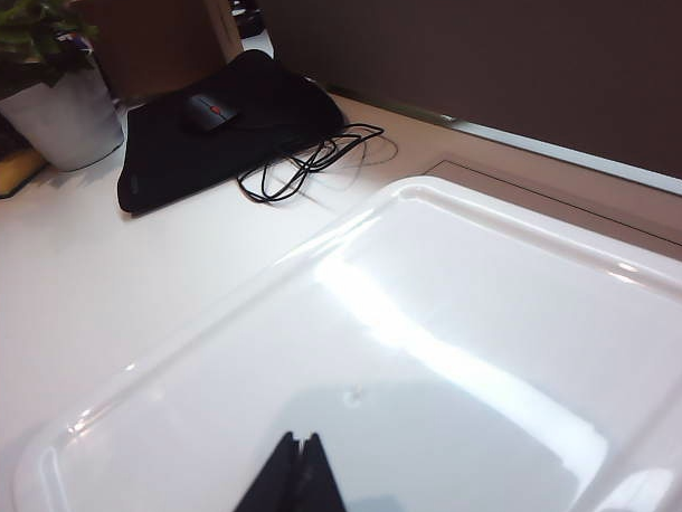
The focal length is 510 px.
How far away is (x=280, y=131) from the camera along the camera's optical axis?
2.041 ft

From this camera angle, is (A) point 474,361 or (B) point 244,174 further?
(B) point 244,174

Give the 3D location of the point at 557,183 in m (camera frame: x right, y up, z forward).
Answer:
(0.182, 0.061, 0.427)

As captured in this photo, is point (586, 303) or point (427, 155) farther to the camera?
point (427, 155)

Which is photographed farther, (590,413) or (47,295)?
(47,295)

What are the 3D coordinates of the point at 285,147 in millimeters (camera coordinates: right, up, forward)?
(-66, 130, 606)

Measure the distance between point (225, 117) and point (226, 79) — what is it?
0.517 feet

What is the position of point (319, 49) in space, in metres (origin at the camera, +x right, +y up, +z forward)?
(-0.028, 0.271, 0.670)

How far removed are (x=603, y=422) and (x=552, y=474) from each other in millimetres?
40

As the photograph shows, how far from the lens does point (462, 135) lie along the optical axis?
535mm

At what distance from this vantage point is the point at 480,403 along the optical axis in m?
0.285

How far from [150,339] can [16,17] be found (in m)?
0.471

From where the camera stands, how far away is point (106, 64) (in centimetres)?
86.8

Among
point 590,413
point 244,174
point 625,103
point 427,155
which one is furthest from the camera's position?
point 244,174

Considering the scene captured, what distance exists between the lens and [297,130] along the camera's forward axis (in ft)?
2.021

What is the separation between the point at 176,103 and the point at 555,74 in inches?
23.53

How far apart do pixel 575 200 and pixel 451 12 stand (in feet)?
0.637

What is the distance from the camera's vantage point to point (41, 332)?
1.582 feet

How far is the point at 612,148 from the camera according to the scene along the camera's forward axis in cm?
39.0

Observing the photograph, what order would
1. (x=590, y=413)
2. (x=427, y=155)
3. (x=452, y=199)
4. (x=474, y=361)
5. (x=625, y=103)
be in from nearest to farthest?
(x=590, y=413) < (x=474, y=361) < (x=625, y=103) < (x=452, y=199) < (x=427, y=155)

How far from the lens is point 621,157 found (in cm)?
38.8

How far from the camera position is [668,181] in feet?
1.266

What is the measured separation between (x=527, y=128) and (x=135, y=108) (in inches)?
26.01
